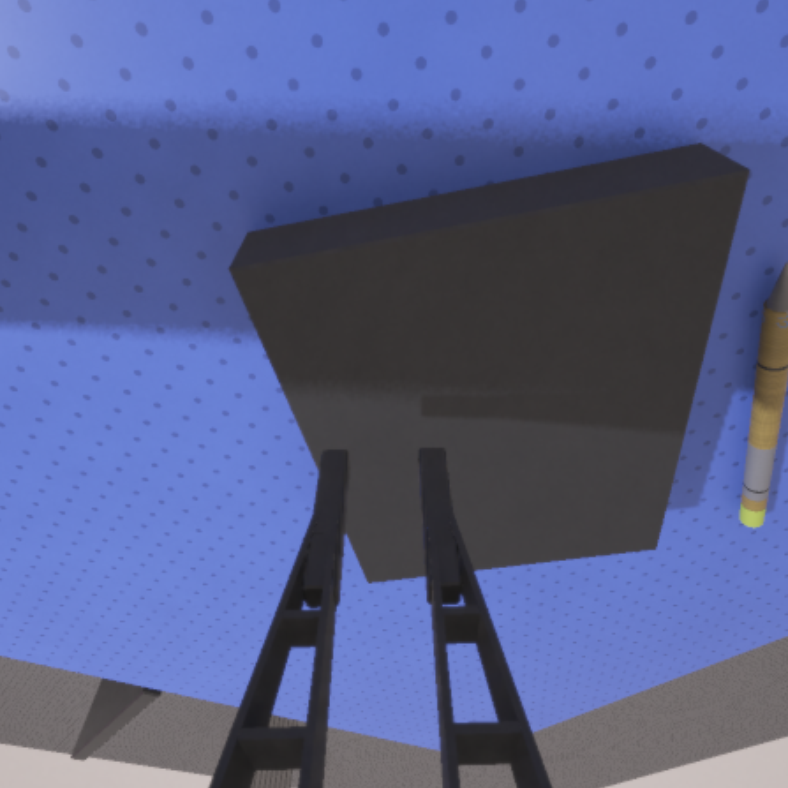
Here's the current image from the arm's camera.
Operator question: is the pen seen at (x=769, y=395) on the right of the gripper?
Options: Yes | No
Yes
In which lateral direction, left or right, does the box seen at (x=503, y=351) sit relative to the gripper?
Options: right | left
right
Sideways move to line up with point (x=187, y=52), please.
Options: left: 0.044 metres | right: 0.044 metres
left: 0.044 metres
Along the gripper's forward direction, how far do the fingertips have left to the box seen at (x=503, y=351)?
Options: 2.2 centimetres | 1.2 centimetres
2.2 centimetres
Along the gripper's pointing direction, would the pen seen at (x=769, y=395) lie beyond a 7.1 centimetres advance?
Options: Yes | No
No
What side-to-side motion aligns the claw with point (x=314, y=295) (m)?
left: 0.017 metres
